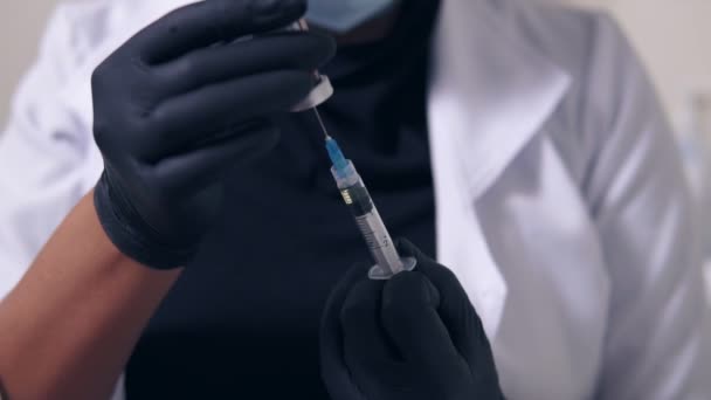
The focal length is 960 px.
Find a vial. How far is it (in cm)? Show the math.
Pixel: (318, 78)
Endpoints: (299, 20), (317, 105)
Apparent span = √((317 - 299)² + (105 - 20)²) = 87 px
Physical span ≈ 4.9 cm
Depth = focal length · physical span / apparent span = 960 · 4.9 / 87 = 54.1 cm
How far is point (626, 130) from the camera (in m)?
0.79
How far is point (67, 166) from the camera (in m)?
0.72
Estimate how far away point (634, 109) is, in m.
0.80
